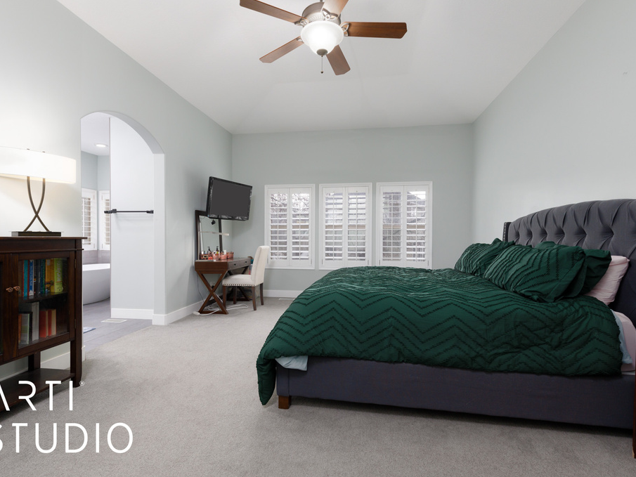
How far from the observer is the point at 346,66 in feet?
9.63

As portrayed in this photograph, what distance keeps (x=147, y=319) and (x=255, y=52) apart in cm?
330

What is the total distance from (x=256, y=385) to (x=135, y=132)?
3.58 meters

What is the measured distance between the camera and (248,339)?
11.1 feet

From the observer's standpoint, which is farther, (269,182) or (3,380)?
(269,182)

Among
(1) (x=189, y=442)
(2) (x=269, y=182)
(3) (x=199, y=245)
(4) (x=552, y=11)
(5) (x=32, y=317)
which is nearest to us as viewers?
(1) (x=189, y=442)

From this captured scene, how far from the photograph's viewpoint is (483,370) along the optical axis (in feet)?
5.82

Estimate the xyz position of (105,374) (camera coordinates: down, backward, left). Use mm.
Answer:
(978, -2541, 1529)

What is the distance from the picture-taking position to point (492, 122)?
4.44m

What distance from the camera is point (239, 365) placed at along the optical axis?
107 inches

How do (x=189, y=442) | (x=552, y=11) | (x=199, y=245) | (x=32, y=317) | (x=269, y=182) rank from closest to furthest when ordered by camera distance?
(x=189, y=442) < (x=32, y=317) < (x=552, y=11) < (x=199, y=245) < (x=269, y=182)

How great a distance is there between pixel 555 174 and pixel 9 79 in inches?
162

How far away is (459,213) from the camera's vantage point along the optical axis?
532cm

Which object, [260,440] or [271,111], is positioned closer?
[260,440]

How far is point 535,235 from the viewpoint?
9.94 feet

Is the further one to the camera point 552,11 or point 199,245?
point 199,245

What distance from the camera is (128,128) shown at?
4317mm

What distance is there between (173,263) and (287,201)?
7.16 ft

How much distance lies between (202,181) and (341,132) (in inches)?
90.5

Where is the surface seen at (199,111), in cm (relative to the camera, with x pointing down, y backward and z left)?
(-173, -478, 161)

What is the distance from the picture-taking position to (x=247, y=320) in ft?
13.6

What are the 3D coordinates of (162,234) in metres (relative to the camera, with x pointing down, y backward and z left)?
(-0.04, -4.02, 1.77)

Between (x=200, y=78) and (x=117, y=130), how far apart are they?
1.26 metres
